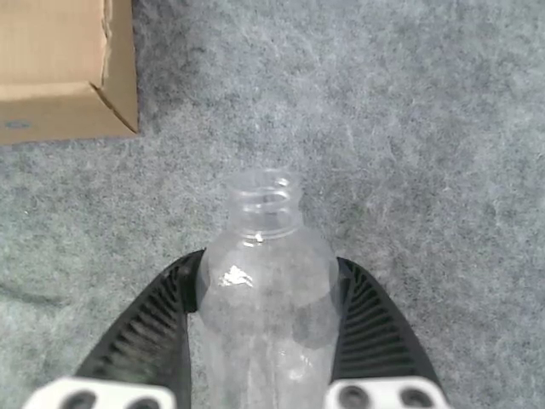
Looking through the camera, the point at 423,62 is about two hundred eight millimetres away.
Looking through the camera, the point at 183,57 is about one hundred ninety-four millimetres away.
Looking through the camera, the point at 277,242 is about one hundred forty millimetres away.
Looking through the camera, the point at 505,294 is about one hundred ninety-eight millimetres away.
Looking through the camera, the point at 376,143 is about two hundred millimetres away.
Looking through the camera, the point at 107,18 is about one hundred thirty-eight millimetres away.
The straight-line distance between the point at 376,143 and the point at 423,62 is fifty-three millimetres.
